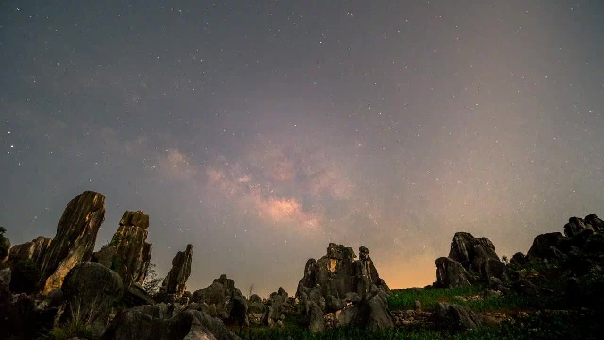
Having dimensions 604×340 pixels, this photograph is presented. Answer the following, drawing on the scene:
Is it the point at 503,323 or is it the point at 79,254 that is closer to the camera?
the point at 503,323

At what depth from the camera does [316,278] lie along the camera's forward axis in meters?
54.7

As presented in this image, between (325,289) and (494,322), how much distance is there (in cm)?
3290

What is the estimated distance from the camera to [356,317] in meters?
15.7

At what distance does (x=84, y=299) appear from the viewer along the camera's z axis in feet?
36.4

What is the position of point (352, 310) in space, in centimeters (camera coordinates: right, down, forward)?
(358, 1004, 1780)

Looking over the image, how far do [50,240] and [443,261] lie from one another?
2311 inches

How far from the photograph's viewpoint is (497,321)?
14.6 meters

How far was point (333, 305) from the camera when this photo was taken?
76.0 ft

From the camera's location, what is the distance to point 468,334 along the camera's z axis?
470 inches

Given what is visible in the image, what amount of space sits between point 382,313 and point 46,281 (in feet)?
123

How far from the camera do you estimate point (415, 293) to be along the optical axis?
30.2m

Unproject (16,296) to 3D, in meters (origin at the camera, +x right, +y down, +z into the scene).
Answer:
(-12.04, 5.33, 10.55)

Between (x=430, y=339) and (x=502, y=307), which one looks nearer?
(x=430, y=339)

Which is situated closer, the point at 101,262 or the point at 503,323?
the point at 503,323

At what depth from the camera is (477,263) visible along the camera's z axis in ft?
132

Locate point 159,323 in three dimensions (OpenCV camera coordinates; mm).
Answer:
(-4306, 4634, 7535)

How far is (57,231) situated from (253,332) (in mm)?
36455

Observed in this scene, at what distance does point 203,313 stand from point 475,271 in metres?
45.5

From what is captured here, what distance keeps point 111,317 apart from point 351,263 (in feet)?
161

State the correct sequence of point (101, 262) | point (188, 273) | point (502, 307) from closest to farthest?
point (502, 307), point (101, 262), point (188, 273)

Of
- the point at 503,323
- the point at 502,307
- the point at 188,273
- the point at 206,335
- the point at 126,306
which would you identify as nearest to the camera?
the point at 206,335

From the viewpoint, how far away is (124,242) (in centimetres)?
5156
